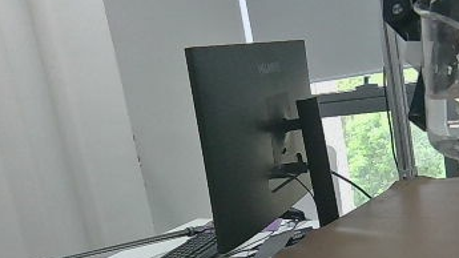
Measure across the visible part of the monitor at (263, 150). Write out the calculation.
Real size ≈ 31.1 cm
Edges: (246, 43), (275, 217)
Size in pixels = √((275 − 246)² + (217 − 43)²) = 176 px
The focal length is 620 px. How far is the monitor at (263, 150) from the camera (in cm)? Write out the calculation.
Distance = focal length × real size ÷ size in pixels = 620 × 31.1 ÷ 176 = 109.6 cm
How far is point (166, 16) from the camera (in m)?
2.571
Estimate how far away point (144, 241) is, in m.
1.497
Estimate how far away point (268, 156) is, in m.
1.124
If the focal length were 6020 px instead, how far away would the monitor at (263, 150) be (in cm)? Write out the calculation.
Distance = focal length × real size ÷ size in pixels = 6020 × 31.1 ÷ 176 = 1063.8 cm
